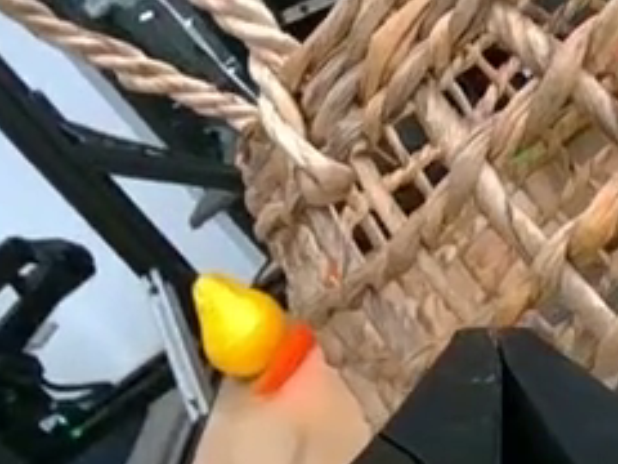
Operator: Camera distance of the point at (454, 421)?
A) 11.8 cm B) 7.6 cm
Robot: B
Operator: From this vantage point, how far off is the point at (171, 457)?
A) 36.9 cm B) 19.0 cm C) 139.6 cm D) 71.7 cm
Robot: D
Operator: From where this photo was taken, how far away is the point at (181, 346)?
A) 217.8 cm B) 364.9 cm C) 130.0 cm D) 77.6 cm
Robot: D
